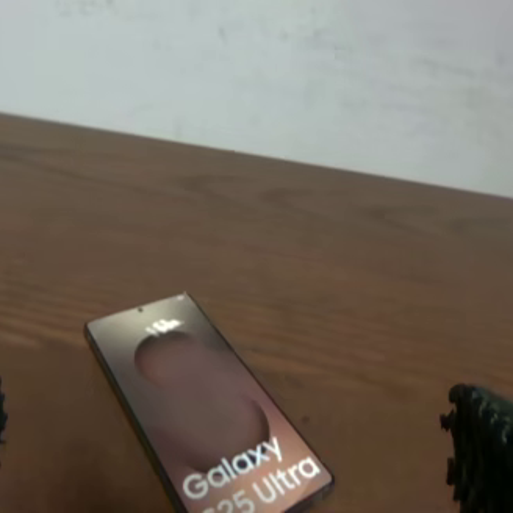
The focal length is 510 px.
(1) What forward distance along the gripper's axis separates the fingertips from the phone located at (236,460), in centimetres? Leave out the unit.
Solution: 11.1
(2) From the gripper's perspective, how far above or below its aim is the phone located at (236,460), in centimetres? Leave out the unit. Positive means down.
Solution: 14.7
